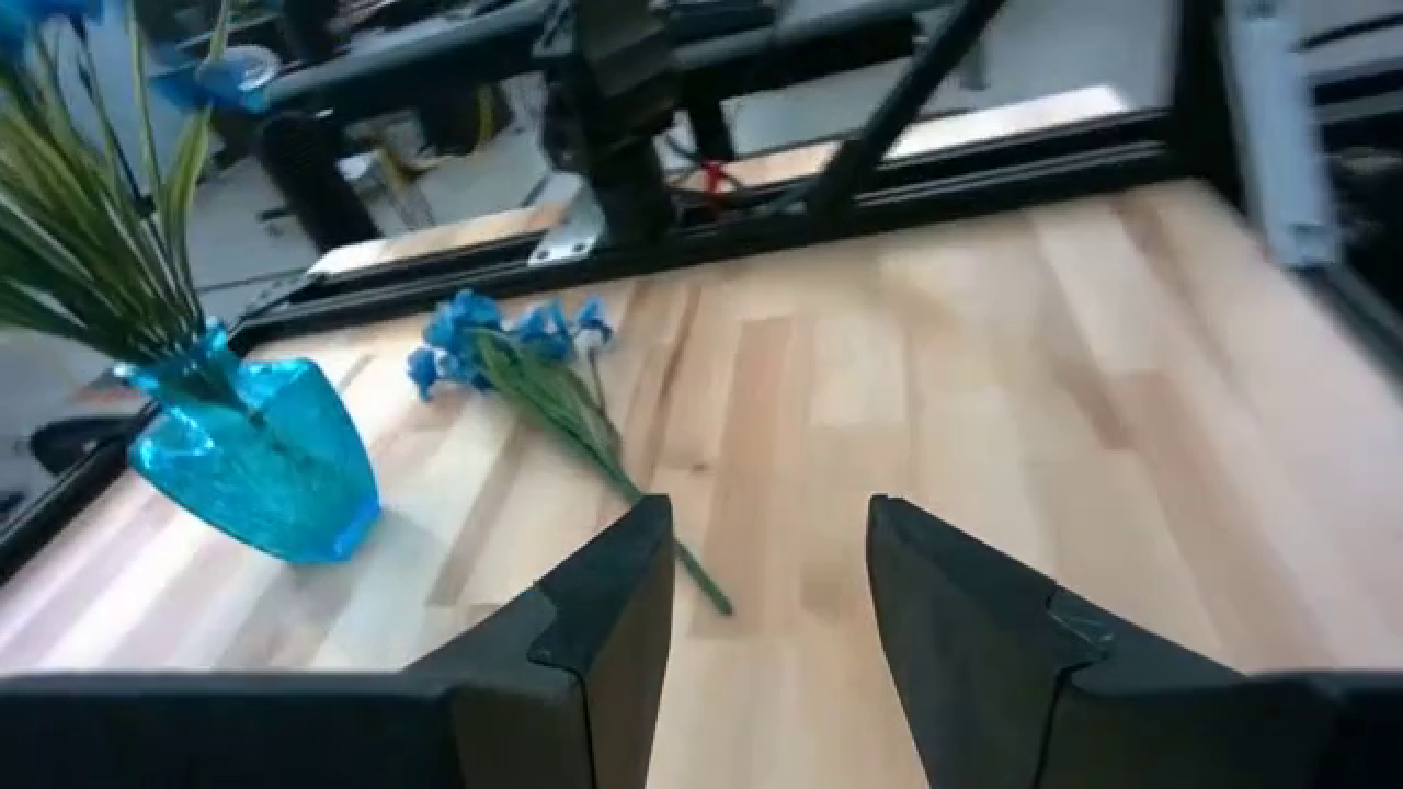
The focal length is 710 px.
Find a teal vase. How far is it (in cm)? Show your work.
Location: (251, 450)
Edges: (204, 518), (293, 359)
Span in pixels = sqrt((293 - 204)**2 + (518 - 359)**2) = 182 px
Actual span ~ 8.5 cm
Distance = focal length * actual span / span in pixels = 710 * 8.5 / 182 = 33.2 cm
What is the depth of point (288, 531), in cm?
34.7
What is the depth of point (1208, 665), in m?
0.060
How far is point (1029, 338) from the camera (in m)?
0.354
